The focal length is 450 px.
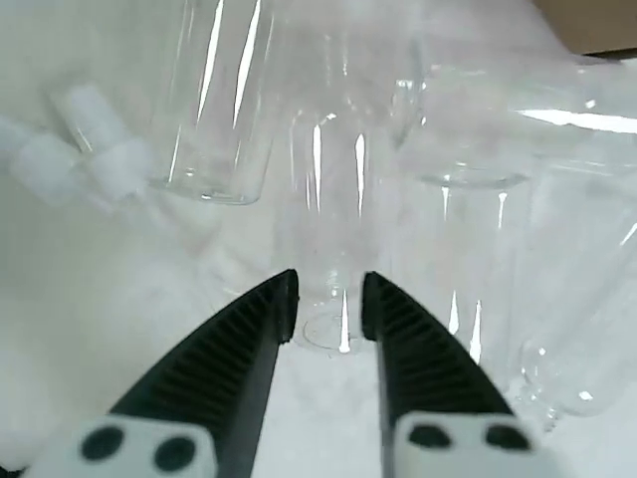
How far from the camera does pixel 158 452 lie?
7.1cm

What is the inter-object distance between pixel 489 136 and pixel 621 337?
0.411ft

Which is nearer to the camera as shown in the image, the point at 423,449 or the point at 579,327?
the point at 423,449

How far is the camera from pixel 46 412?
0.20 meters

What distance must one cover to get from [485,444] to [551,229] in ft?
0.52

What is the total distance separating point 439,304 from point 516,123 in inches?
3.39

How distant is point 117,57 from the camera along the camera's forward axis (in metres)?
0.17

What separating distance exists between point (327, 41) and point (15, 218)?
144mm

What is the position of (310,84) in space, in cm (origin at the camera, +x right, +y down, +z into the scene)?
(-0.7, -6.3, 18.1)

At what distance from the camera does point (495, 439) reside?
0.07 metres

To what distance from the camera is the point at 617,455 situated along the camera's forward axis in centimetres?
24.2

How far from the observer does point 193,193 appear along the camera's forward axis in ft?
0.61

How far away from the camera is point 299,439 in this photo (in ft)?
0.72

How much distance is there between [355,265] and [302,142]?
0.192ft

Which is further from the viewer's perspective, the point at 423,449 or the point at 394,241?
the point at 394,241

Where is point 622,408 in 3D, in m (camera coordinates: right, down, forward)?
(0.155, 0.089, 0.235)

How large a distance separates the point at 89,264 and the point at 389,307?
0.444ft

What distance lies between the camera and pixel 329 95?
183mm

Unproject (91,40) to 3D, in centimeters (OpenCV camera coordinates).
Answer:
(-8.9, -7.5, 16.9)

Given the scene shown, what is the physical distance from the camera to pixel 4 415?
201 millimetres

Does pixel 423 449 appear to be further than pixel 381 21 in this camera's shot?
No
